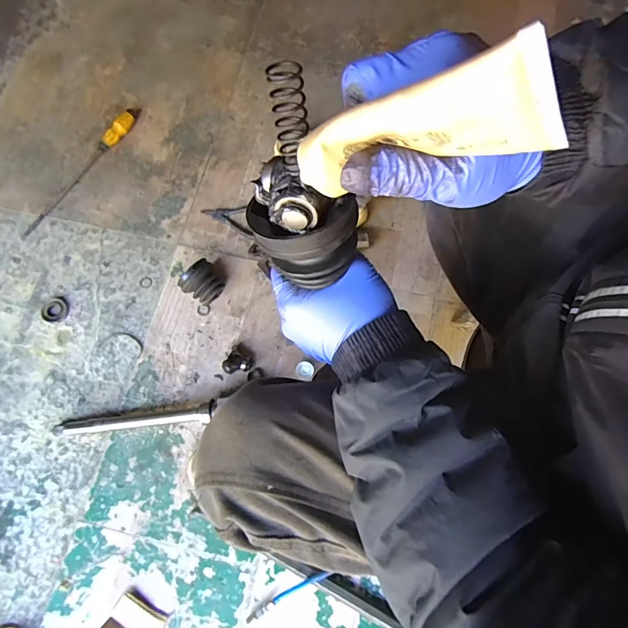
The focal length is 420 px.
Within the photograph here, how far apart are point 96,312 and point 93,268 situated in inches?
4.66

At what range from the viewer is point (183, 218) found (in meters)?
1.013

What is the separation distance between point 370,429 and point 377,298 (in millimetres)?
102

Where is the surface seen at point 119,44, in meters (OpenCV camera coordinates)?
(-0.588, -0.813, 1.257)

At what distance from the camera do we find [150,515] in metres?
0.815

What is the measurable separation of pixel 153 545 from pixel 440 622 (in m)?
0.729

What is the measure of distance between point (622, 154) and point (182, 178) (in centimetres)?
99.7

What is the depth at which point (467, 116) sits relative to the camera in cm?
18.2

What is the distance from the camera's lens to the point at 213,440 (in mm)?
344

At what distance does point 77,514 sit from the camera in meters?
0.813

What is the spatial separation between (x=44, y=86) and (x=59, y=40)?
18.5 centimetres

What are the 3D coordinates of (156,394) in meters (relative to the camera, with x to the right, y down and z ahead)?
(-0.335, 0.172, 0.887)

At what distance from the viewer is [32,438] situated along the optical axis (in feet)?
2.856

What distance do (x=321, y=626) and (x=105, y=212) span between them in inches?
40.04

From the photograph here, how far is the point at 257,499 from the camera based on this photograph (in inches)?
12.53

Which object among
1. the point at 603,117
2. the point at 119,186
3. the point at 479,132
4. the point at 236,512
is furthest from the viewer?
the point at 119,186

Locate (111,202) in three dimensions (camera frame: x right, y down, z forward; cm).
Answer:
(-50.7, -28.0, 104.4)

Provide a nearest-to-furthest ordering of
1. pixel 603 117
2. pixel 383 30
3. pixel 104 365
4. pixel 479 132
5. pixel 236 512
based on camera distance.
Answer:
1. pixel 479 132
2. pixel 603 117
3. pixel 236 512
4. pixel 104 365
5. pixel 383 30

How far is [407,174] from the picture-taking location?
0.733 ft

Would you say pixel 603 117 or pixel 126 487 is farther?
pixel 126 487

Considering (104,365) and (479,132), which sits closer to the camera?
(479,132)

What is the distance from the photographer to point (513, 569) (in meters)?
0.247
